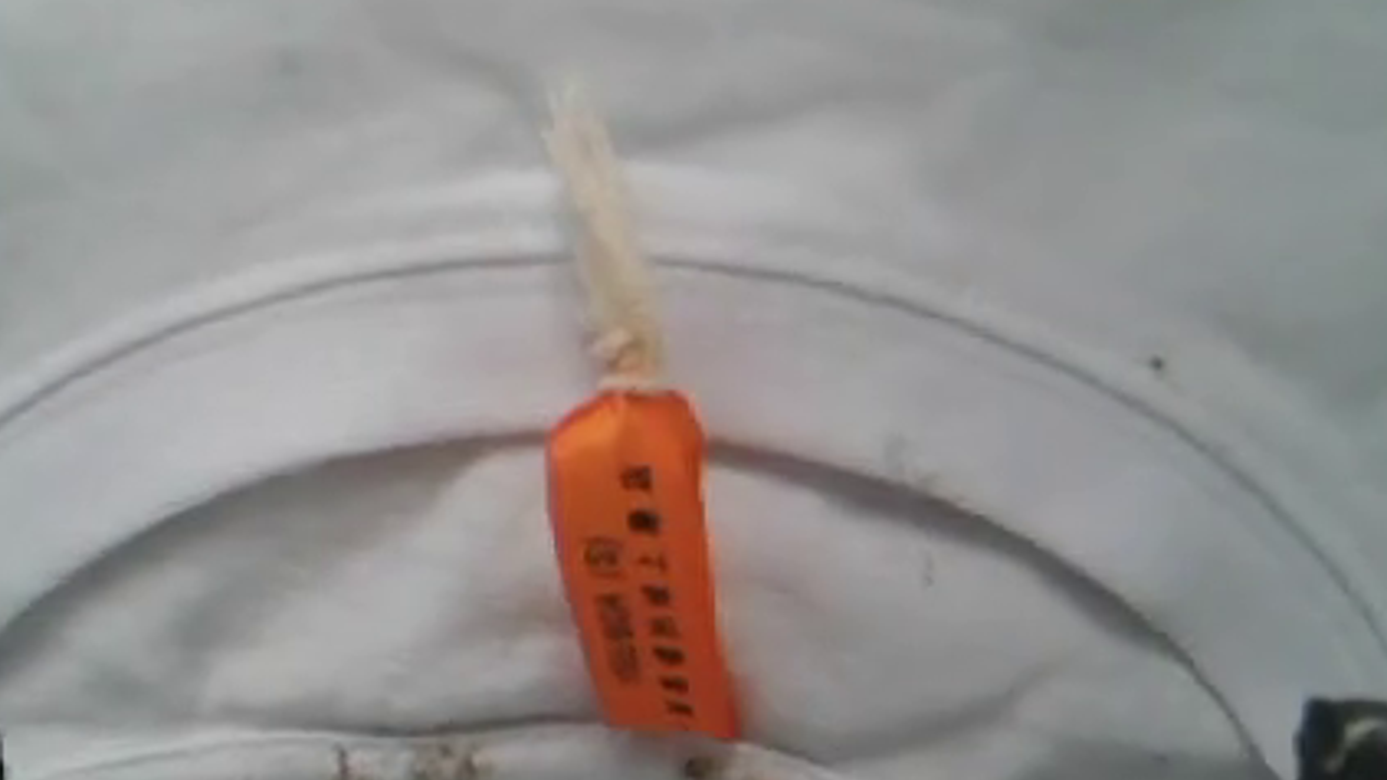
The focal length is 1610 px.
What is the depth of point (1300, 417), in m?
0.165
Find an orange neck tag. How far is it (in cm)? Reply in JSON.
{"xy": [624, 450], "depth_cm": 14.6}
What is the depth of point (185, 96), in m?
0.165
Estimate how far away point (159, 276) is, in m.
0.171
